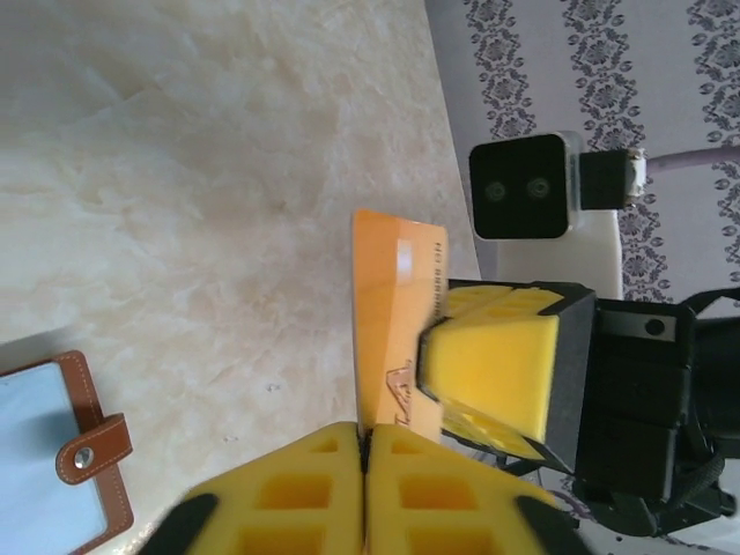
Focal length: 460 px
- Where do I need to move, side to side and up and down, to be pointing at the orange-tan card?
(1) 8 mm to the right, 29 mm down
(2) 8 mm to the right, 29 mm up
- 2
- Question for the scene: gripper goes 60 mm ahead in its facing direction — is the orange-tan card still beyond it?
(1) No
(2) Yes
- 1
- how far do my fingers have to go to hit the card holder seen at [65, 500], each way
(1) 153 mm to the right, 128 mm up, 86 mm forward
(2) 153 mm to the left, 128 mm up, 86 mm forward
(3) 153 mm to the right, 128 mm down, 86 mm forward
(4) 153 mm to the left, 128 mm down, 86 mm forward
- 4
